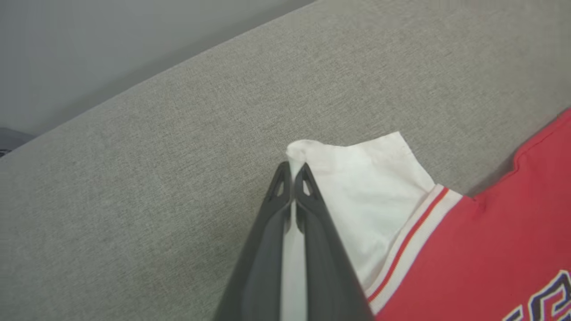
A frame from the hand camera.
Query: For the point at (97, 128) and the point at (65, 293), how much farther from the camera is the first?
(A) 0.7 centimeters
(B) 1.3 centimeters
(C) 2.7 centimeters
Result: C
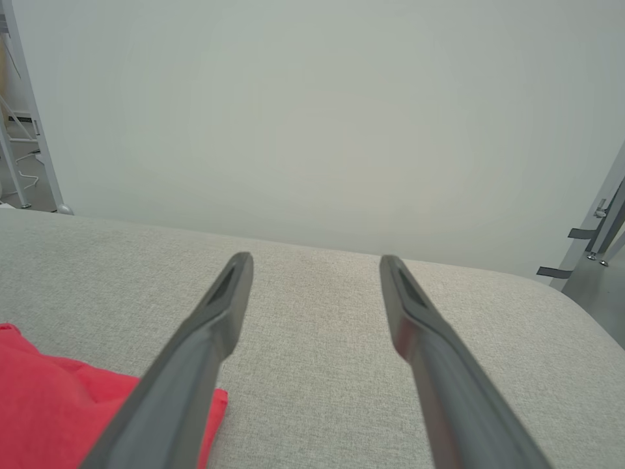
Query: For the point at (81, 152) and the point at (125, 373), how much farther from the camera is the first?
(A) 141.5 centimeters
(B) 255.2 centimeters
(C) 78.4 centimeters
(D) 43.5 centimeters
Result: D
